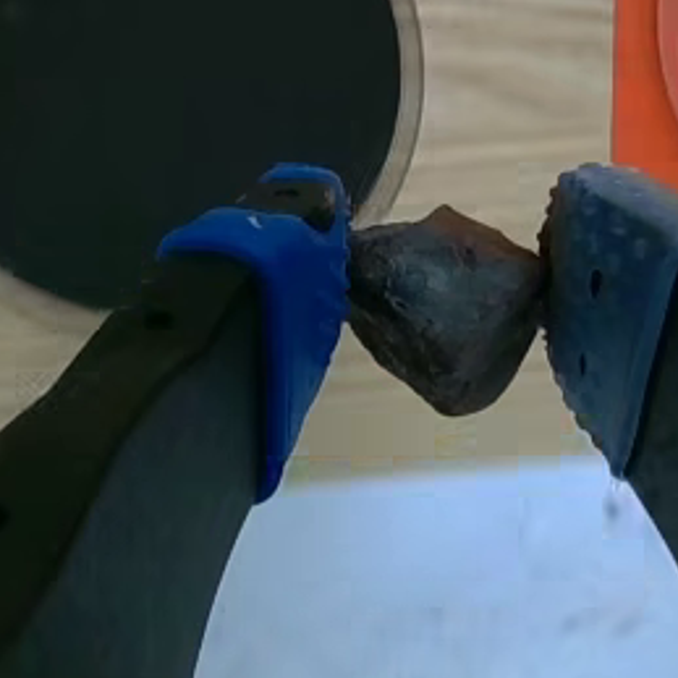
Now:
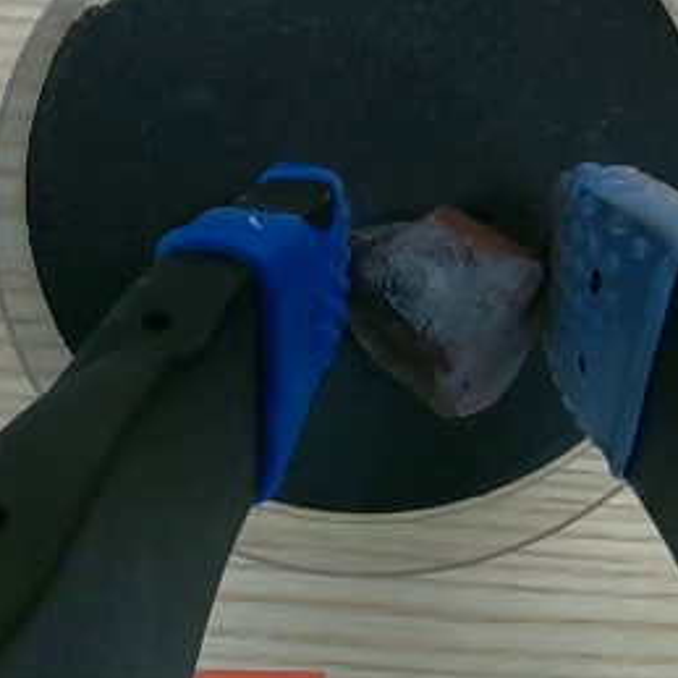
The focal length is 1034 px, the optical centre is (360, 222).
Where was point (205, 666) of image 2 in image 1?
hidden
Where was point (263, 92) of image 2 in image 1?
[57, 0]
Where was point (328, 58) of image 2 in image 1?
out of view
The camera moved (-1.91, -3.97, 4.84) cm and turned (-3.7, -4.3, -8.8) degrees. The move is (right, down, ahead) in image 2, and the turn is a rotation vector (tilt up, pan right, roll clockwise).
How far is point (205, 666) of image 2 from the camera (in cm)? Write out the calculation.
Match in image 1: hidden, so can't triangulate
Depth: about 15.2 cm
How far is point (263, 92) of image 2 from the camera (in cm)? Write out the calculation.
Match in image 1: (57, 0)
Lens distortion: small
Corrected for the turn = (57, 0) rotated by (3.7, 4.3, 8.8) degrees = (177, -104)
Disparity in y = -104 - 92 = -196 px
Pixels from centre = -104 - 222 = -326 px
Depth = (focal length * move down - pixels from centre * move ahead) / disparity = (1034 * (-3.97) - (-326) * 4.84) / (-196) = (-4104.98 - (-1577.84)) / (-196) = -2527.14 / (-196) = 12.9 cm
